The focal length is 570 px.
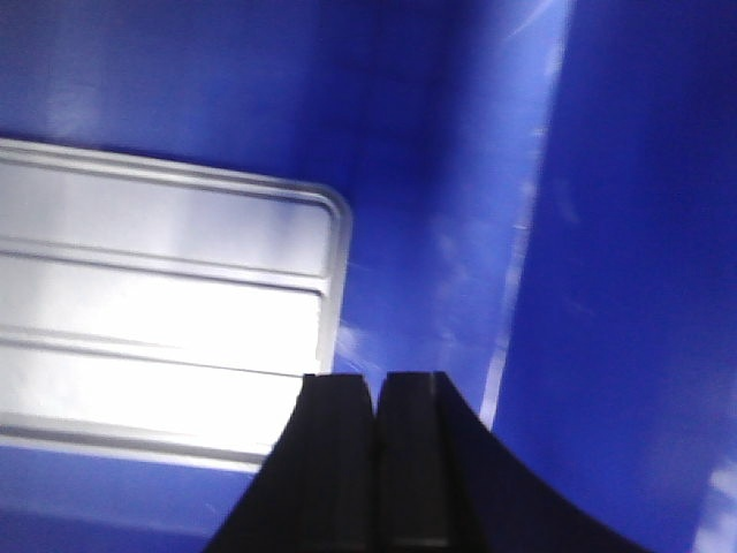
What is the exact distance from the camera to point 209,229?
0.281 m

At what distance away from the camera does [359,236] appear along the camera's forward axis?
11.41 inches

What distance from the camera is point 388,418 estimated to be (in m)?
0.092

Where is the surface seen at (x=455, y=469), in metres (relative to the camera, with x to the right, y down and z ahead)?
(0.012, 0.029, 0.078)

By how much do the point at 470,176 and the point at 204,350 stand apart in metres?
0.159

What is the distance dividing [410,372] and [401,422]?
0.66 inches

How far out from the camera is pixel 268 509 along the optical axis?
0.072 metres

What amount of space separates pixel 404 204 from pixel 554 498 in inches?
8.72

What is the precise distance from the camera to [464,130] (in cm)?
28.8

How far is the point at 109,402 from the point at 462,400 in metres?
0.238

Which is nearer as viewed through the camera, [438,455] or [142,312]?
[438,455]

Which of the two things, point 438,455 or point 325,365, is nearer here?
point 438,455

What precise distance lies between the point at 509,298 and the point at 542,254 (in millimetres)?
36

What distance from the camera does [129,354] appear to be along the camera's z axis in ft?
0.926

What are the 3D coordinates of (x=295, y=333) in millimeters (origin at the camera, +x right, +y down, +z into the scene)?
(-37, 39, 286)

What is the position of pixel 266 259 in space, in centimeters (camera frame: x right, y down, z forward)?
(-5.1, 0.1, 28.3)

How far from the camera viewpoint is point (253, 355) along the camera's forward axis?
0.936 ft

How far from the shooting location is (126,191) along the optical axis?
276 mm

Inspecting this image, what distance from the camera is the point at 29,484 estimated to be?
0.849ft

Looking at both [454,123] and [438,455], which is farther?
[454,123]

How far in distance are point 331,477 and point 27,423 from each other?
0.267m
